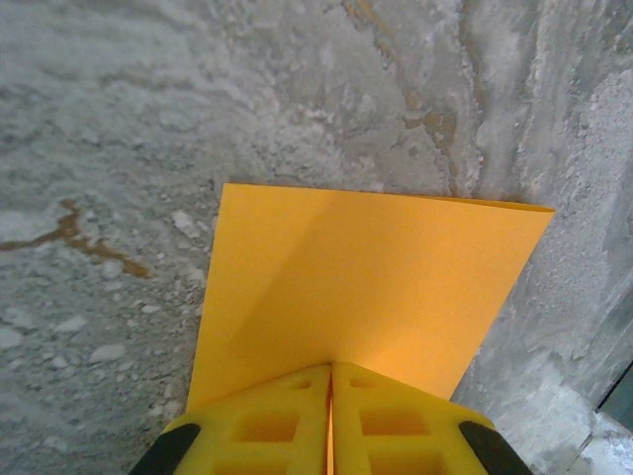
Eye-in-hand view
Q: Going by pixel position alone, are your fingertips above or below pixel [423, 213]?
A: The fingertips appear below pixel [423, 213] in the camera image.
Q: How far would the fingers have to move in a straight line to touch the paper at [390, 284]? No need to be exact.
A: 3 centimetres in a straight line.
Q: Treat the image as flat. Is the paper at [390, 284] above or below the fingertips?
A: In the image, the paper at [390, 284] is above the fingertips.
